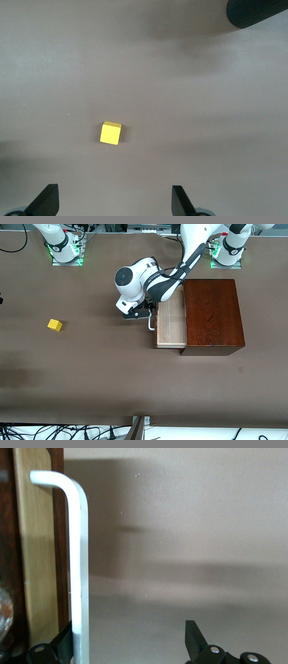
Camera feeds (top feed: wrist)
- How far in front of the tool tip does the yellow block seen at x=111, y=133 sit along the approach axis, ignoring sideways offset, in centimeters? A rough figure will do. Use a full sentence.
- Depth-wise, along the approach, the yellow block seen at x=111, y=133 lies in front of the fingers by 36 centimeters.
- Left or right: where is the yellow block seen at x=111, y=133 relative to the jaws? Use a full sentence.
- Aligning the TCP with the yellow block seen at x=111, y=133 requires a shift to the left.
